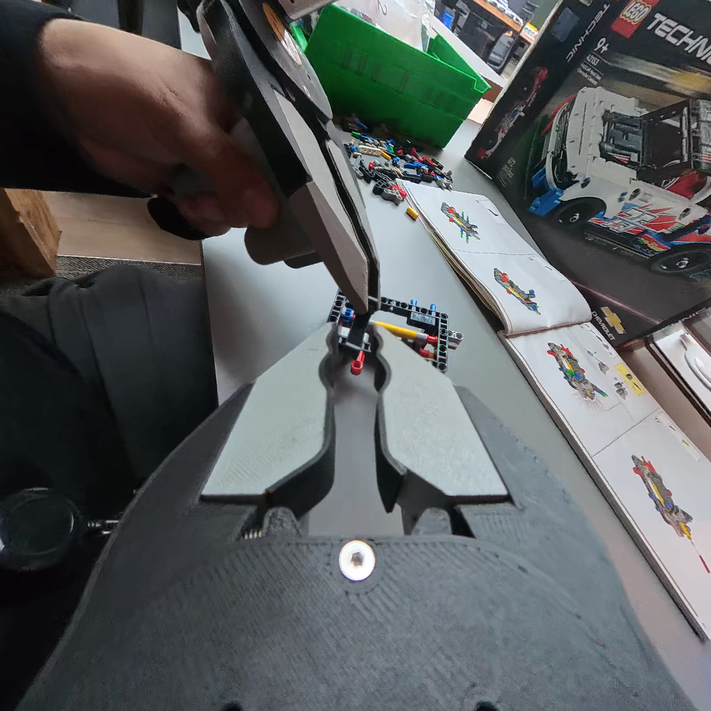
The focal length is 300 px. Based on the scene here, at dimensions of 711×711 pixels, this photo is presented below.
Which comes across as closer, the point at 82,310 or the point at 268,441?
the point at 268,441

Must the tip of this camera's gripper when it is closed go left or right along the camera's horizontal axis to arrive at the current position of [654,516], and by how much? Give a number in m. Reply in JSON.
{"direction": "right", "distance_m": 0.258}

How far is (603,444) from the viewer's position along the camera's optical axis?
278 mm

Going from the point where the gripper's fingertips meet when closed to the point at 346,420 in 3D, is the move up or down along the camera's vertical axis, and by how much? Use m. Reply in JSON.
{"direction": "down", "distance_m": 0.058}

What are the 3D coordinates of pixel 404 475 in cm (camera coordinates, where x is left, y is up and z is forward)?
(-1.1, -2.7, 6.8)

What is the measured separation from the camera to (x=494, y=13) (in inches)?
89.99

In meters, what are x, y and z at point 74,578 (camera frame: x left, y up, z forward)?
(0.117, -0.093, 0.124)

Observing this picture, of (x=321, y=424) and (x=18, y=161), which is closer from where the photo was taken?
(x=321, y=424)

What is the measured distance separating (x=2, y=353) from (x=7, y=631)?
12.2 centimetres

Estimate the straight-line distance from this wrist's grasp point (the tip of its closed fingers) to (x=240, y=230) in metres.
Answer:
0.17

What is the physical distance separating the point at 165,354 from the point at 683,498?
1.685 feet

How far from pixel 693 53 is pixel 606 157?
0.10 metres

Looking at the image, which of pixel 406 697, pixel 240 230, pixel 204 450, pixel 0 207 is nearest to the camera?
pixel 406 697

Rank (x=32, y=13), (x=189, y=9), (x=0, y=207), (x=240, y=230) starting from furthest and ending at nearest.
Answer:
1. (x=0, y=207)
2. (x=240, y=230)
3. (x=189, y=9)
4. (x=32, y=13)

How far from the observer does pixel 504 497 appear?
0.06m

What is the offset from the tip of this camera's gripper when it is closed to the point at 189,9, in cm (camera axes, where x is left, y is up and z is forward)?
(8.6, 16.7, 0.3)

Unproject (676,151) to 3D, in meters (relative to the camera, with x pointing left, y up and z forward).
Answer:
(-0.368, 0.234, 0.342)

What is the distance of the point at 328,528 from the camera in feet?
0.54

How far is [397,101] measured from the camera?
0.46 m

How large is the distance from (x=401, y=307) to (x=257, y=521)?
0.639 ft

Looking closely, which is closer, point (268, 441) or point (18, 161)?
point (268, 441)

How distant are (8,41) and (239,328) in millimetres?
157

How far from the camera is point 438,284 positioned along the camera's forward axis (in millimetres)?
322

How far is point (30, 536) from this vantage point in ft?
0.36

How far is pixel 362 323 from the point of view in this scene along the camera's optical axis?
17.1cm

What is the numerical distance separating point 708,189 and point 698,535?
35.0 cm

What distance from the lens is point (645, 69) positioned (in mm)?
365
